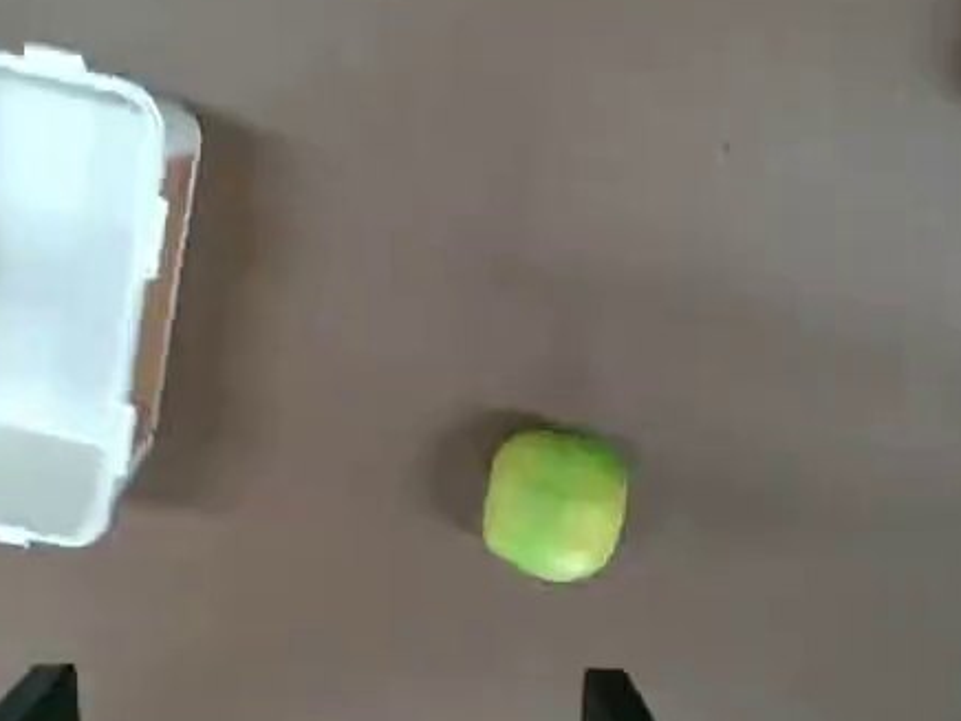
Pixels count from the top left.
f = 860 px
The green apple — how far ahead of the fingertips along the approach axis, in inches? That'd be 11 inches.
left or right to line up w/ the green apple? Confirmed: right.
